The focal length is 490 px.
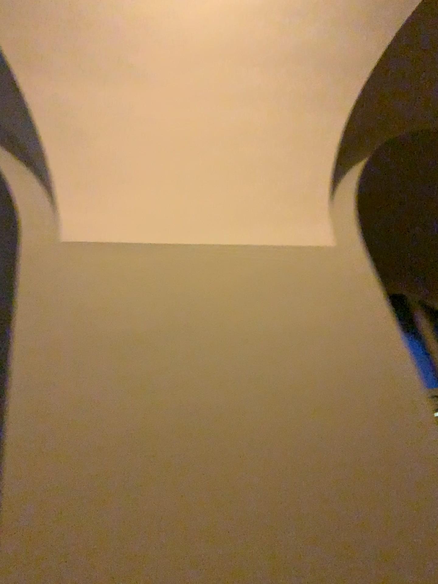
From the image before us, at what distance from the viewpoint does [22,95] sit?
217cm

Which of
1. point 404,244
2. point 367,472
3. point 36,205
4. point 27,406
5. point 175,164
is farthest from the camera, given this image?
point 404,244

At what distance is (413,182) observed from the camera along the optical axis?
3.62m

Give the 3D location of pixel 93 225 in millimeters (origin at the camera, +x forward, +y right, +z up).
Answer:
(2100, -538, 260)

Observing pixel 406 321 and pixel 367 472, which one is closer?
pixel 367 472

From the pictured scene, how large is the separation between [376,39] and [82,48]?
155 cm

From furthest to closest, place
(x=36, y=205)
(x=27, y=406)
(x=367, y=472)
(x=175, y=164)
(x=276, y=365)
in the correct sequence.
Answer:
(x=175, y=164) > (x=36, y=205) > (x=276, y=365) > (x=367, y=472) > (x=27, y=406)

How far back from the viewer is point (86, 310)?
1851 millimetres

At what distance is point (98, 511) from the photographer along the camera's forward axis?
145cm

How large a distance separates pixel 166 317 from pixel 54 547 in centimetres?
87

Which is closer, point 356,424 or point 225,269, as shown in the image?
point 356,424

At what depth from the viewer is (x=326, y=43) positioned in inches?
100

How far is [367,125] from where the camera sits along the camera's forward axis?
9.94 feet

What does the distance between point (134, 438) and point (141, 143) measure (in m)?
1.37

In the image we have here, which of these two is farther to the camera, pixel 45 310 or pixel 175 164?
pixel 175 164

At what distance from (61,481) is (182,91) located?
1815 millimetres

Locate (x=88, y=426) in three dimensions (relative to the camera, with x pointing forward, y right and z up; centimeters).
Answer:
(159, -42, -46)

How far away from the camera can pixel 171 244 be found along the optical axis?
2156 mm

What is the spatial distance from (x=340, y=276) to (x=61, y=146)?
4.62ft

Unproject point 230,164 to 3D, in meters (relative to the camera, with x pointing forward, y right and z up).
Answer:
(2.42, 0.06, 0.61)

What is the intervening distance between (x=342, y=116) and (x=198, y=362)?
163 cm

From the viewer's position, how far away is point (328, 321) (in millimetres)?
2102

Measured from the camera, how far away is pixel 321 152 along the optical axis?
102 inches
